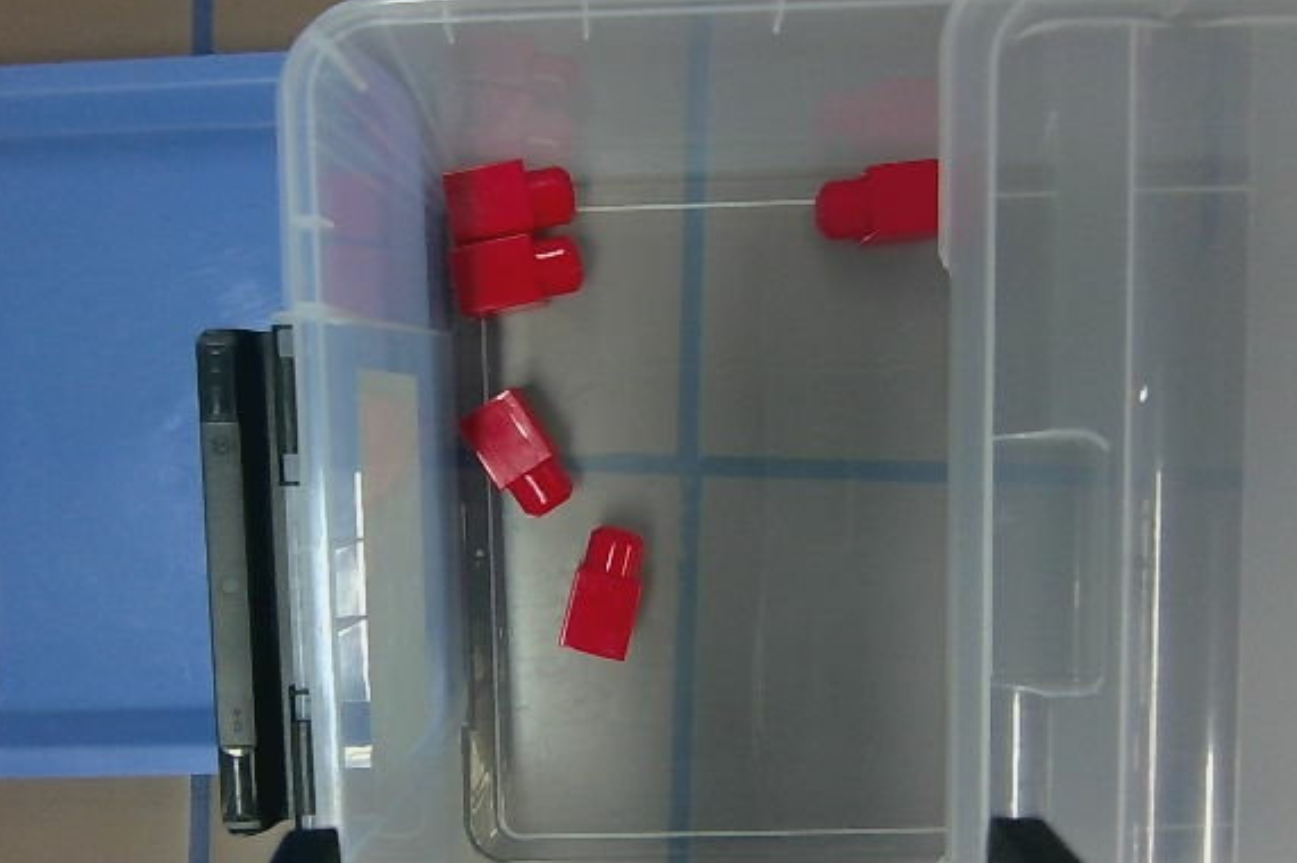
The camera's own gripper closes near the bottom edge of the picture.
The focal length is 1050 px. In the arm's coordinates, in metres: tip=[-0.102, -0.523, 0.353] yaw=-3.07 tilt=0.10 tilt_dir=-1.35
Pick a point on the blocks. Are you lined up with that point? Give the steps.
Blocks: pixel (605, 591)
Going straight down, the gripper lands at: (621, 587)
Offset right in the picture ~ -0.008 m
Offset up in the picture ~ -0.001 m
Picture right, in the arm's axes = (cos(yaw), sin(yaw)) = (cos(-3.07), sin(-3.07)) = (-0.997, -0.072)
Picture up, in the arm's axes = (-sin(yaw), cos(yaw)) = (0.072, -0.997)
Move = offset right * picture right + offset up * picture up = -0.008 * (-0.997, -0.072) + (-0.001) * (0.072, -0.997) = (0.008, 0.002) m
Target = tip + move = (-0.102, -0.523) + (0.008, 0.002) = (-0.094, -0.521) m
Length of the move = sqrt(0.008**2 + 0.002**2) = 0.008 m
Lined up (within 0.02 m)? 0.008 < 0.02, so yes
